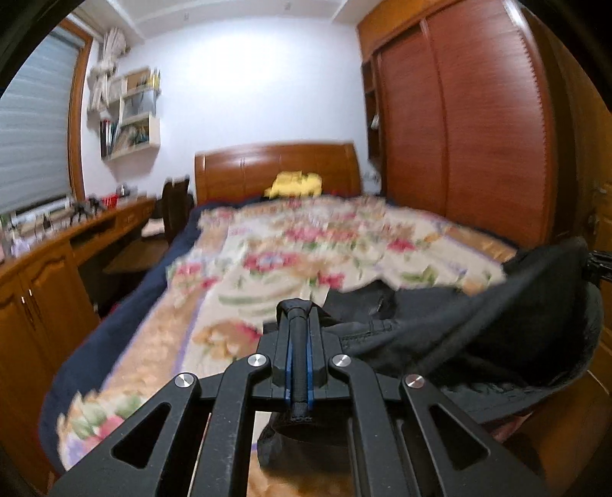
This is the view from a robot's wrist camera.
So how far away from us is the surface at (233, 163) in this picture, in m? About 1.672 meters.
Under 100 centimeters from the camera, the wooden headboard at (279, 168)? No.
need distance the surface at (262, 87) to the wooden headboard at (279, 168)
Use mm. About 726 millimeters.
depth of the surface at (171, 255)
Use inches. About 34.6 inches.
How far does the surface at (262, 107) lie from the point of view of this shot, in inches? About 63.1 inches.
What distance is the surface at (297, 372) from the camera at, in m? About 0.082 meters.
